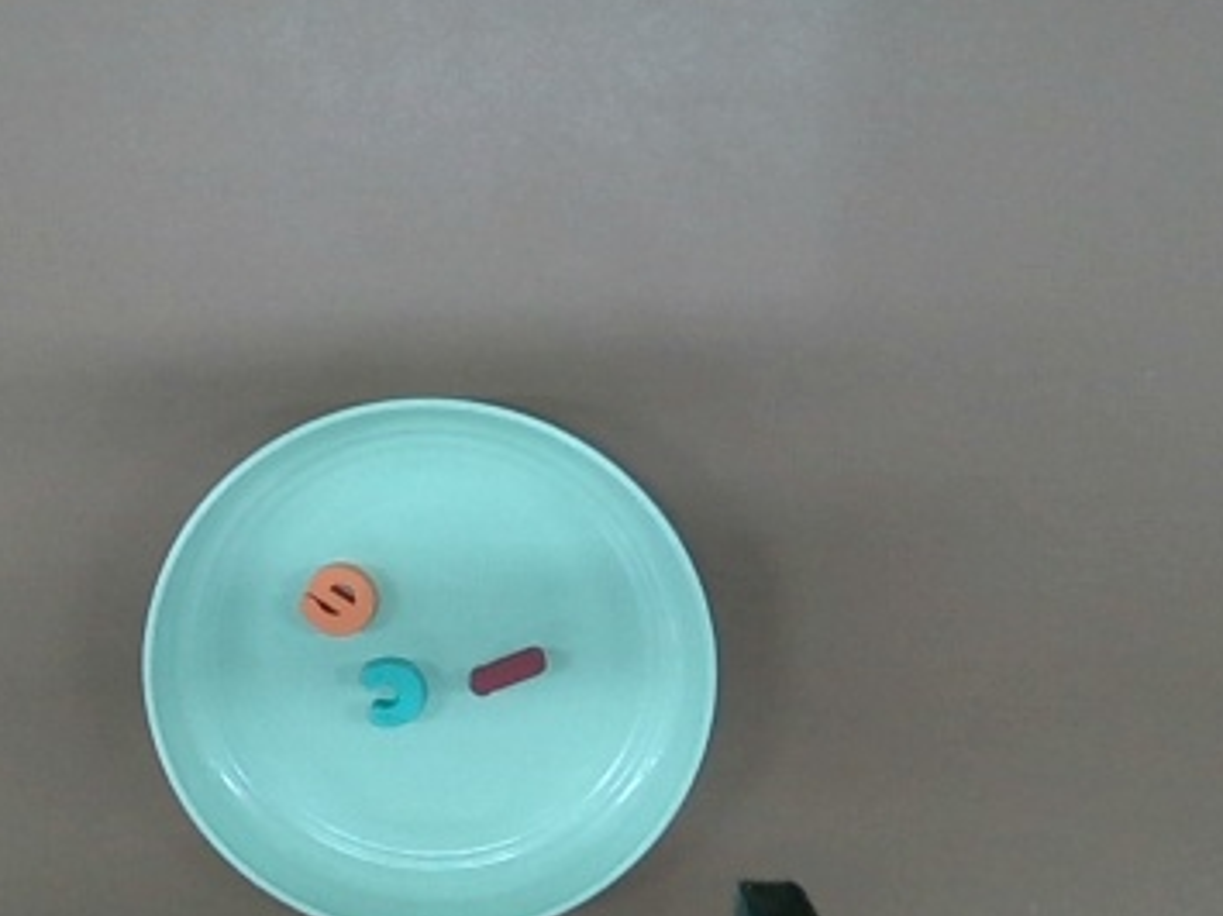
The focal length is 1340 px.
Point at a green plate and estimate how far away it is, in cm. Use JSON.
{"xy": [473, 821], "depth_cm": 48.8}
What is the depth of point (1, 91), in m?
0.457
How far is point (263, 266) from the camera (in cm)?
46.4
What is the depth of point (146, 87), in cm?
45.5
